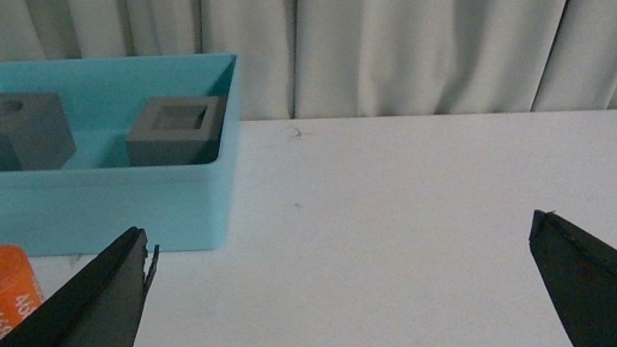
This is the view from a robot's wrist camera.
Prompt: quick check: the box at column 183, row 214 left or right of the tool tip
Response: left

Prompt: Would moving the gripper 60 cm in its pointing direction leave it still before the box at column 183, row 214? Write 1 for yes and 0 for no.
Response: 0

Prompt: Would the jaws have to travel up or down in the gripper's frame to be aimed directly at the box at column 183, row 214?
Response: down

